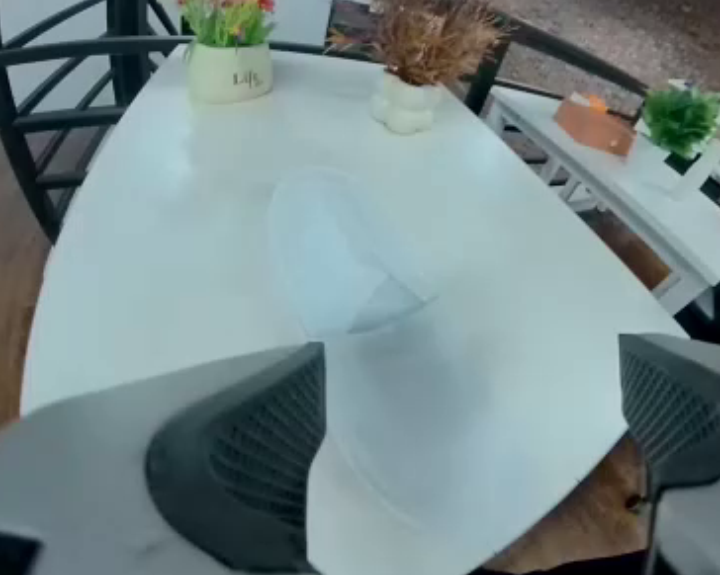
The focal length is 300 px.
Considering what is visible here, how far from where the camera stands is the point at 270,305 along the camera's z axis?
0.843ft

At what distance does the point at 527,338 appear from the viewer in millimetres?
261

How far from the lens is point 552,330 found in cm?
26.6

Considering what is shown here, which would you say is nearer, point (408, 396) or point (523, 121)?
point (408, 396)

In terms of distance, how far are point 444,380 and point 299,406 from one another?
0.571 ft

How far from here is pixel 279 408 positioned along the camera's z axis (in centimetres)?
8.1

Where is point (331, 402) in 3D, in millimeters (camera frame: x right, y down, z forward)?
(-22, 80, 224)

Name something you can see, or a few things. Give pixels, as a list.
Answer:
- slipper (351,255)

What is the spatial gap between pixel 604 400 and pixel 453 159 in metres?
0.38

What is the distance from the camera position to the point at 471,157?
0.42 m

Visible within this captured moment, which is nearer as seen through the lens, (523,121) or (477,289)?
(477,289)

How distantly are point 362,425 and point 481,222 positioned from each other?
0.853 ft

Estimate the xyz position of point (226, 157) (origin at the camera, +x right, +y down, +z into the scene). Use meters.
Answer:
(-0.165, -0.142, 0.341)

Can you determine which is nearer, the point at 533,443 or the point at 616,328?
the point at 533,443

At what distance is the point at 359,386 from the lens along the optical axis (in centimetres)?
23.2

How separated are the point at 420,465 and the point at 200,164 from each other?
35.6 centimetres

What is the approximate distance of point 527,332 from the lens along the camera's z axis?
0.865ft

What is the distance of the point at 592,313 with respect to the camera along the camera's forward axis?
0.915ft
